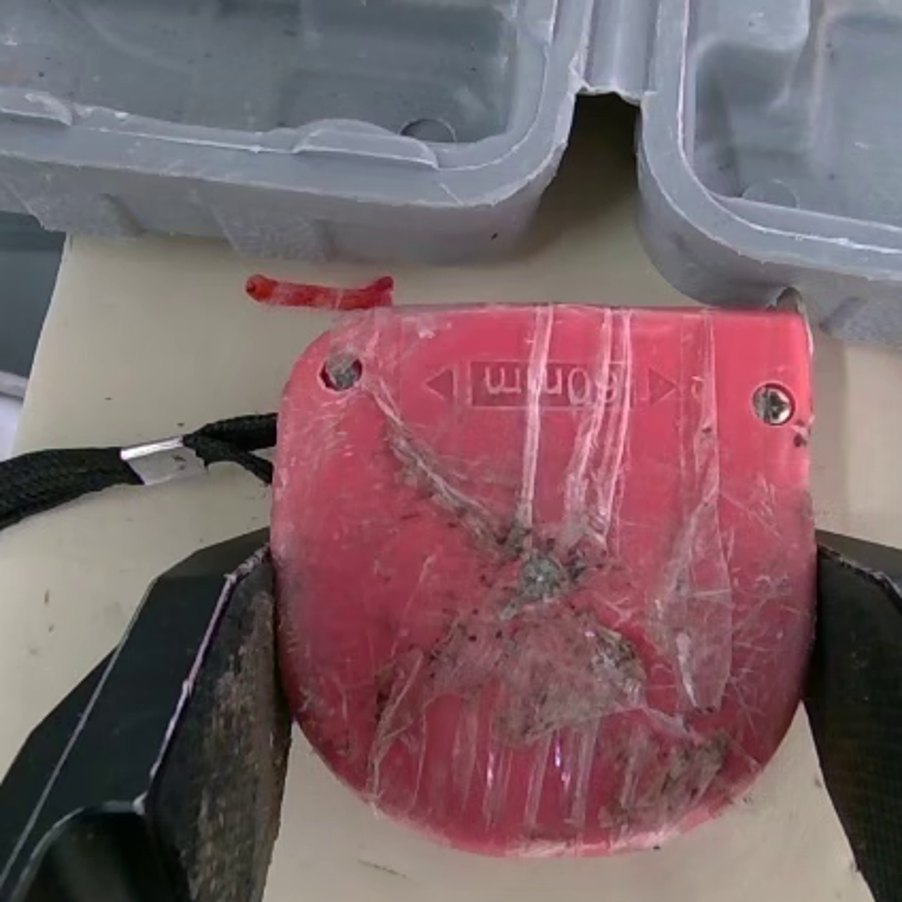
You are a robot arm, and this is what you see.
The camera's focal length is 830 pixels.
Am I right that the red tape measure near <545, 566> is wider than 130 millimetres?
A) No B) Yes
A

